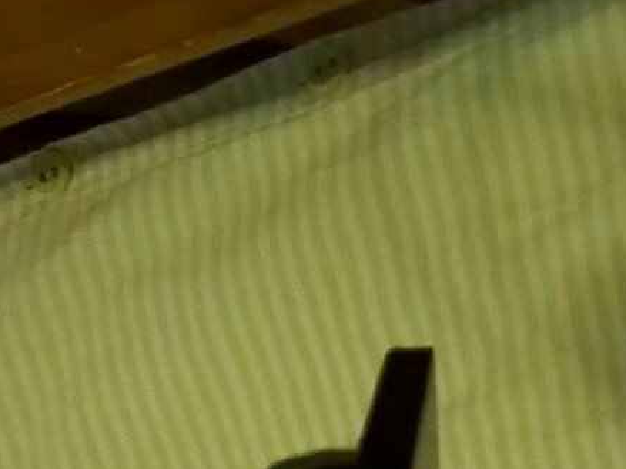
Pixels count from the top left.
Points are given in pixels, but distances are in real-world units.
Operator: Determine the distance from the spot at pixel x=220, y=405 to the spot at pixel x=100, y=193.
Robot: 87 mm
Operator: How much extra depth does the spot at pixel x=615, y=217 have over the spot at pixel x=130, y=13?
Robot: 46 mm
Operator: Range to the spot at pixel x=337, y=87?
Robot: 354 mm
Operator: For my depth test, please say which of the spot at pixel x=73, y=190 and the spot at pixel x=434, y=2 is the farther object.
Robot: The spot at pixel x=73, y=190
